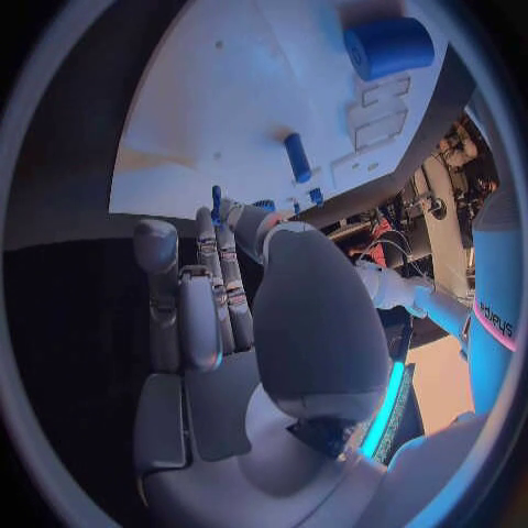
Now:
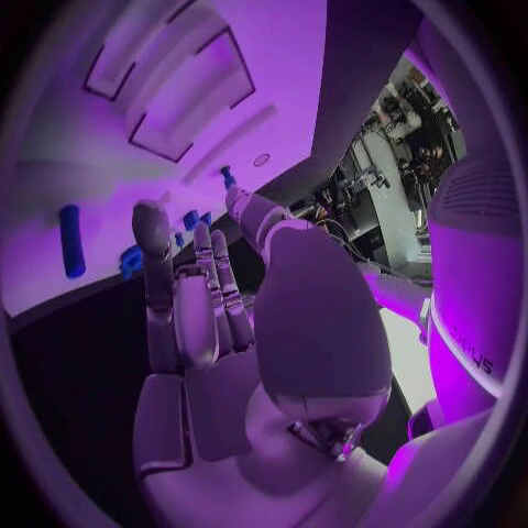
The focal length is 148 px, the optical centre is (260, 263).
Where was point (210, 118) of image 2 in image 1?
[376, 137]
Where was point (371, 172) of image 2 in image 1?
[428, 197]
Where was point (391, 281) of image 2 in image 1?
[442, 296]
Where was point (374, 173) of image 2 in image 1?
[431, 199]
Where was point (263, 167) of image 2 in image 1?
[367, 173]
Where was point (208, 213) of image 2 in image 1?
[322, 196]
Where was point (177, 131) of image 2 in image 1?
[365, 137]
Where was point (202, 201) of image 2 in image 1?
[327, 184]
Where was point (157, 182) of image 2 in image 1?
[323, 157]
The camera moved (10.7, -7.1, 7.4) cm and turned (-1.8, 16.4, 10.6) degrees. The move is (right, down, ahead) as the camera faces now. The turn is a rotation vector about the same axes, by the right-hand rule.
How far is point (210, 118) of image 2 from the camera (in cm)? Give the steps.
In image 1: (376, 137)
Lens distortion: too large to triangulate
Estimated depth ≈ 7.4 cm
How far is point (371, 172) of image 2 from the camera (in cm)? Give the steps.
In image 1: (428, 197)
Lens distortion: too large to triangulate
Estimated depth ≈ 106.1 cm
